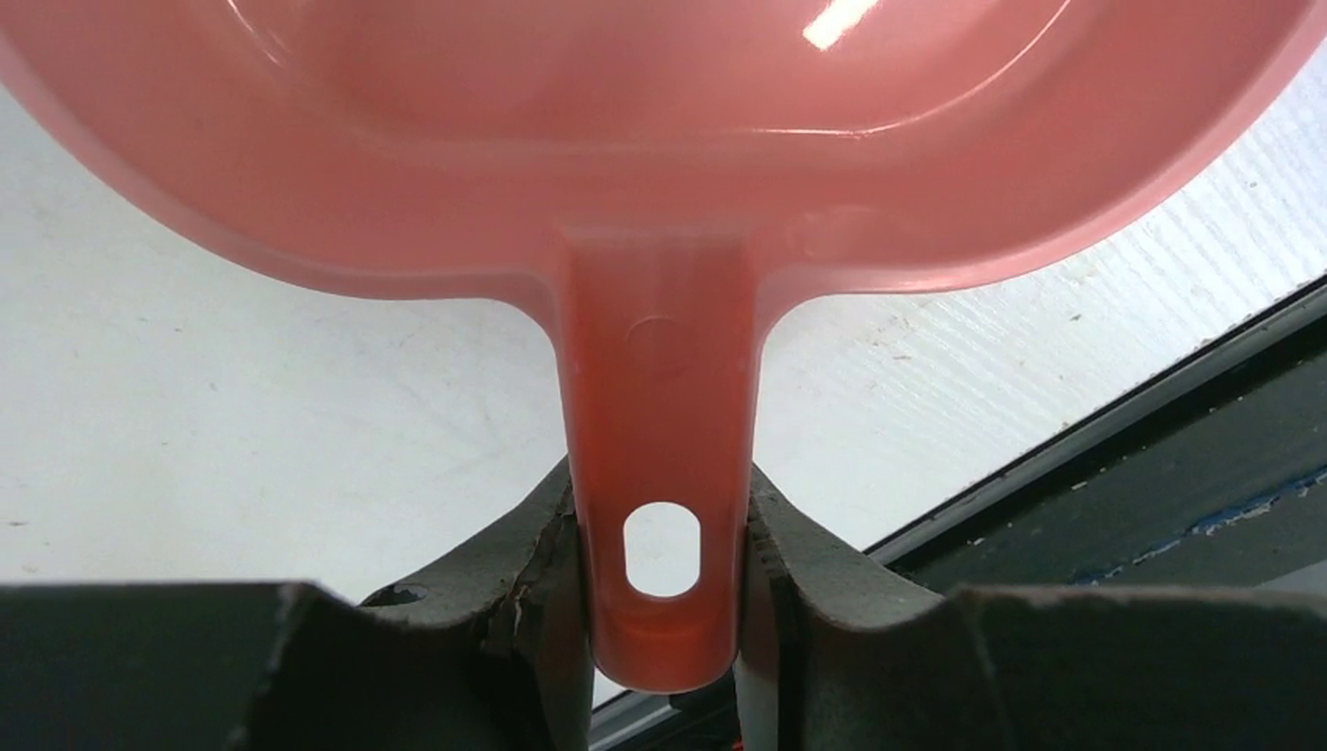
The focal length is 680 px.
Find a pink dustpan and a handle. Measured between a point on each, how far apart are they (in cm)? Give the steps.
Pink dustpan: at (642, 168), depth ≈ 10.4 cm
Handle: at (656, 352), depth ≈ 9.2 cm
Gap across the image ≈ 2.9 cm
Depth gap = 10.4 - 9.2 = 1.2 cm
Total distance = √(gap across the image² + depth gap²) = √(2.9² + 1.2²) = 3.1 cm
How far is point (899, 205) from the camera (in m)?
0.096
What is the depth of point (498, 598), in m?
0.070
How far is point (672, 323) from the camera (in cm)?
9.1
